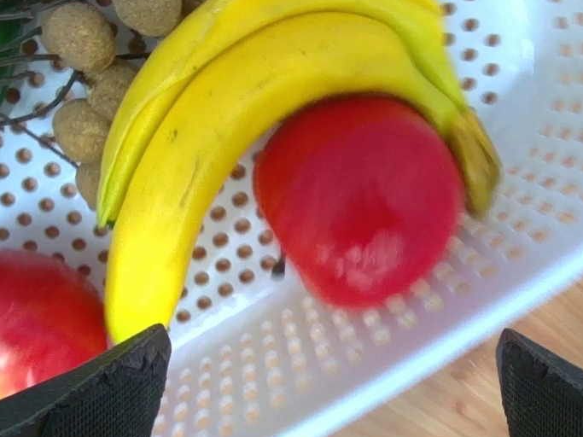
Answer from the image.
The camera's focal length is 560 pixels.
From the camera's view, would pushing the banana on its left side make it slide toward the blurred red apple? Yes.
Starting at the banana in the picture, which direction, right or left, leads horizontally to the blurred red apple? Right.
